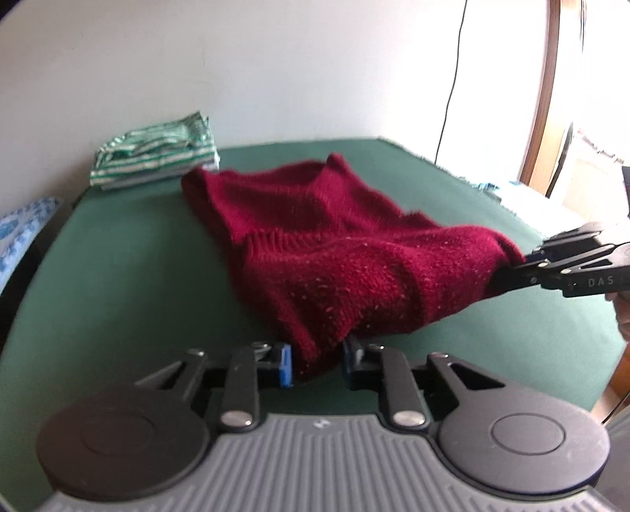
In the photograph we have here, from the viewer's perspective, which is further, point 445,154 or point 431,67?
point 445,154

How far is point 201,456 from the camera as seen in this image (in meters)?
0.048

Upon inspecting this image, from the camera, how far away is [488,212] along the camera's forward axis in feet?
1.447

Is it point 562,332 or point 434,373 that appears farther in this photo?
point 562,332

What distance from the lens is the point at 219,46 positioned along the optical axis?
50.3 cm

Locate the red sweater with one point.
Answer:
(335, 244)

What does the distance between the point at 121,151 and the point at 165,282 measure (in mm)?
340

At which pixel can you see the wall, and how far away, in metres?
[276, 67], 0.587 metres

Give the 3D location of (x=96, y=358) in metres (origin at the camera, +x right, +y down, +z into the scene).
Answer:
(-0.178, 0.076, 0.171)

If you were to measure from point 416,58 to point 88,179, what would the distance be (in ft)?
3.146

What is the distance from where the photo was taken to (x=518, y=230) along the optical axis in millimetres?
399

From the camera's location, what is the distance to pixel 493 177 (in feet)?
3.474

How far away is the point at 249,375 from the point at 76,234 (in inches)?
16.24

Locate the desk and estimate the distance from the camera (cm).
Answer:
(118, 284), 24.2 cm

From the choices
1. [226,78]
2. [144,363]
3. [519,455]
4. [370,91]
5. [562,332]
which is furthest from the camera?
[370,91]

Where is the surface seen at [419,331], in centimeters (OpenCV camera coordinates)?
(7.8, 5.6, 22.5)

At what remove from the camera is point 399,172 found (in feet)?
1.823

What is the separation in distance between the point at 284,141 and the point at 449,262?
2.153ft

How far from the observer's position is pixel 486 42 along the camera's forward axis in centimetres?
69.9

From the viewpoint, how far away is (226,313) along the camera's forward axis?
0.752 feet
